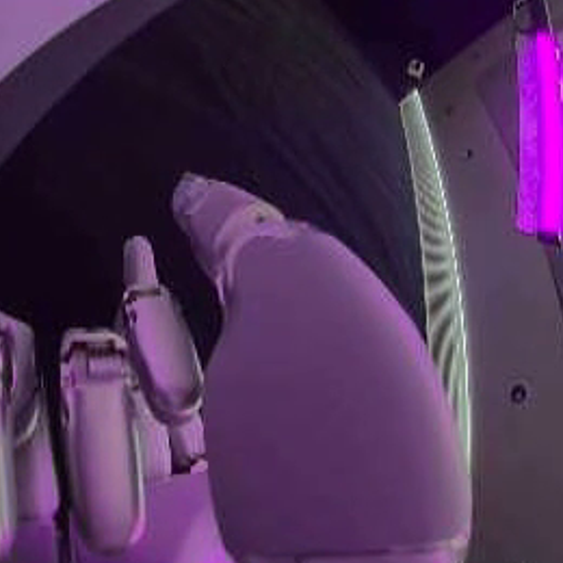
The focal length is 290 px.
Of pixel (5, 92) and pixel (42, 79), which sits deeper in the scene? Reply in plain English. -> Depth comparison of pixel (5, 92) and pixel (42, 79): the farther is pixel (42, 79).
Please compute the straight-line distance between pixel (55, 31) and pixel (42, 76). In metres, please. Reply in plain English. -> The Euclidean distance from pixel (55, 31) to pixel (42, 76) measures 0.043 m.
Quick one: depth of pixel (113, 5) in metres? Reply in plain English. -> Measured from the camera, pixel (113, 5) is 0.242 m away.
